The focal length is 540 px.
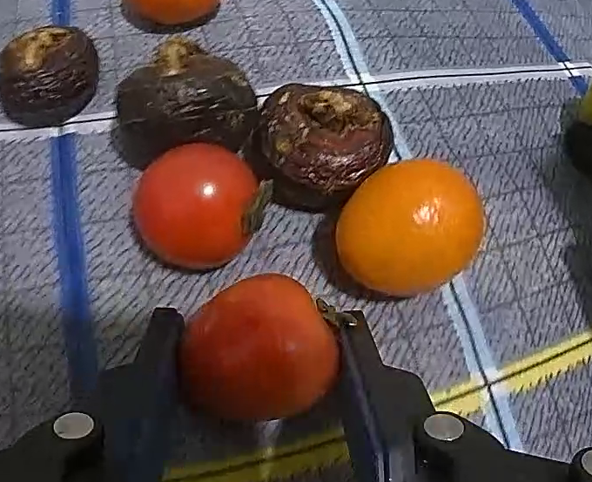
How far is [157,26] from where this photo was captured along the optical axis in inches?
7.05

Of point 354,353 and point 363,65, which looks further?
point 363,65

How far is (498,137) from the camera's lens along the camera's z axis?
18.1cm

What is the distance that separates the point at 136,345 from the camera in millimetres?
128

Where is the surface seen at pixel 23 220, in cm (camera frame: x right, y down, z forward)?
(-7.7, -0.4, 13.7)

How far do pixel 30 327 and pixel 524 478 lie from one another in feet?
0.38

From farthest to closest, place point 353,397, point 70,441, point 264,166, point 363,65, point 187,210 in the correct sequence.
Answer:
point 363,65 → point 264,166 → point 187,210 → point 353,397 → point 70,441

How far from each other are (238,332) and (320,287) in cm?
4.2

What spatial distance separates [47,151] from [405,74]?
12.7 centimetres

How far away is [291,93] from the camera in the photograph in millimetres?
147

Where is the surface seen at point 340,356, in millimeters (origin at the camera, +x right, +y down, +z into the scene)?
(10, 24, 111)

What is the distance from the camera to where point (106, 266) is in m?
0.14

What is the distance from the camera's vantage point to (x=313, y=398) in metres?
0.11

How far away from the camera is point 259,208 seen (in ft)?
0.41

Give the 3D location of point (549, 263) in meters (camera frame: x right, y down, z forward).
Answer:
(0.083, 0.009, 0.161)

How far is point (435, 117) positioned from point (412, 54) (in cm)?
3.1

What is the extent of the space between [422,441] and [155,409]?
43 millimetres

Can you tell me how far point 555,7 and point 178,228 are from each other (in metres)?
0.23

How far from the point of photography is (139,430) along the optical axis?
78 millimetres

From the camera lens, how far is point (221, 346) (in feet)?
0.35

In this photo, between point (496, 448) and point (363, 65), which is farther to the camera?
point (363, 65)

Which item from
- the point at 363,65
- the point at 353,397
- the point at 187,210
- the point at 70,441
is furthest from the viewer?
the point at 363,65

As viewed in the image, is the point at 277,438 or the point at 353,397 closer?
the point at 353,397
